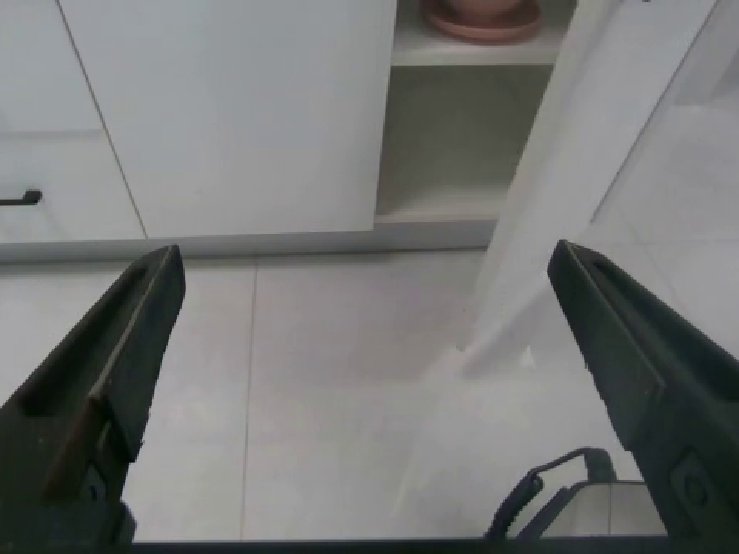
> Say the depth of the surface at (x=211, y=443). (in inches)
29.0 in.
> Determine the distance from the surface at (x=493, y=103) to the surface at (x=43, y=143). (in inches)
35.1 in.
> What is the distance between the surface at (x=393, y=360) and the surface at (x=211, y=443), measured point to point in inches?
12.5 in.
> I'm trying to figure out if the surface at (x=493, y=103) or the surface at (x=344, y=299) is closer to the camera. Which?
The surface at (x=344, y=299).
